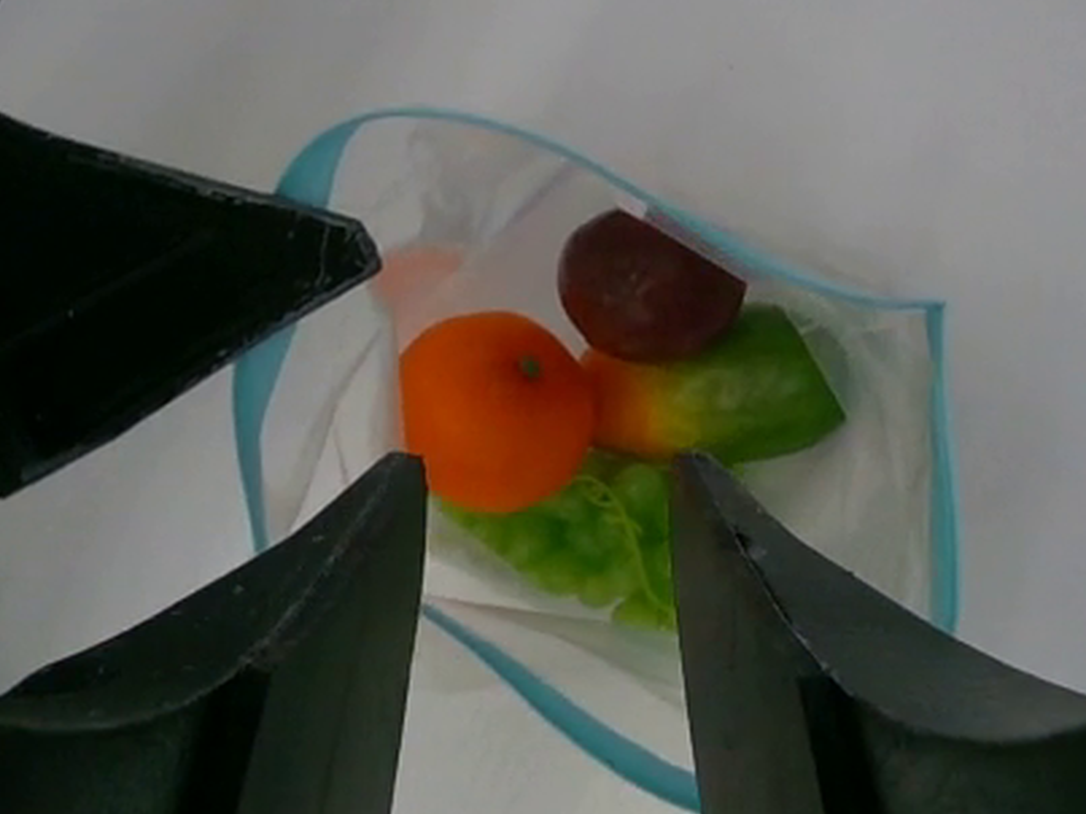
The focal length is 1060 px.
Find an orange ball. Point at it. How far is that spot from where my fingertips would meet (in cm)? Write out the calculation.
Where the fingertips would meet: at (544, 470), depth ≈ 14.9 cm
Orange ball: at (497, 397), depth ≈ 37.3 cm
Ahead = object depth - fingertip depth = 37.3 - 14.9 = 22.4 cm
Right of the fingertips ≈ -2.2 cm
Down from the fingertips ≈ 0.5 cm
Straight-line distance = sqrt(ahead^2 + right^2 + down^2) = sqrt(22.4^2 + (-2.2)^2 + 0.5^2) = 22.5 cm
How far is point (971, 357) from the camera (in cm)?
42.3
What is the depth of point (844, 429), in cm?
42.9
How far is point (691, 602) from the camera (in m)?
0.12
